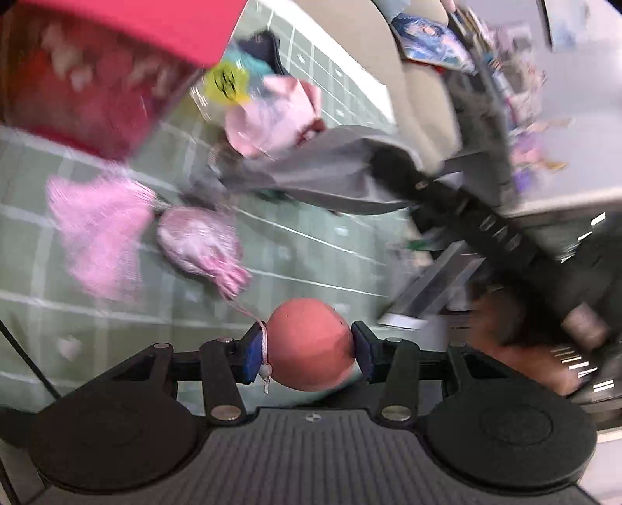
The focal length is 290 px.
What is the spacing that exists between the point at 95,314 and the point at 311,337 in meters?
0.127

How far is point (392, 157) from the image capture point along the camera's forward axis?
17.0 centimetres

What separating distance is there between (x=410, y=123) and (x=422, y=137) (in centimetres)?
9.3

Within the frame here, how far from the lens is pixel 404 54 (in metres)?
0.838

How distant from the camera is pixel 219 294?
206 millimetres

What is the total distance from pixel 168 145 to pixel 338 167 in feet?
0.408

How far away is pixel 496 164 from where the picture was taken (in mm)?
1439

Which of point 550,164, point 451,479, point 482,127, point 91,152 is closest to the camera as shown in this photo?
point 451,479

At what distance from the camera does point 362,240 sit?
382 millimetres

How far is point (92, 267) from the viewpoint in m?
0.135

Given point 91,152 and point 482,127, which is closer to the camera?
point 91,152

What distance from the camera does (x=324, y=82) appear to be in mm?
368

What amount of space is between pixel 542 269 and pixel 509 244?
22mm

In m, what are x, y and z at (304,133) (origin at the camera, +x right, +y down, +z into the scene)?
(-0.007, -0.109, 0.233)

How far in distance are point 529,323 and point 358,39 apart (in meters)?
0.671

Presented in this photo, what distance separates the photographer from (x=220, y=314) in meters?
0.204

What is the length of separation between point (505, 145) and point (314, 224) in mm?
1359

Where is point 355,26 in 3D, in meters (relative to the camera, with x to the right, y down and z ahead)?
(0.104, -0.564, 0.530)

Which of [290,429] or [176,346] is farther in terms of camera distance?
[176,346]

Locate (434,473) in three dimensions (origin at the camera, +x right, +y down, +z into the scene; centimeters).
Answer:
(2.3, 4.0, 4.0)

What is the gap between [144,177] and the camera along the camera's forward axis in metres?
0.167

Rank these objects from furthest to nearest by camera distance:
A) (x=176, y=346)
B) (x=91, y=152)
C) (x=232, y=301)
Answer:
(x=232, y=301) > (x=176, y=346) > (x=91, y=152)
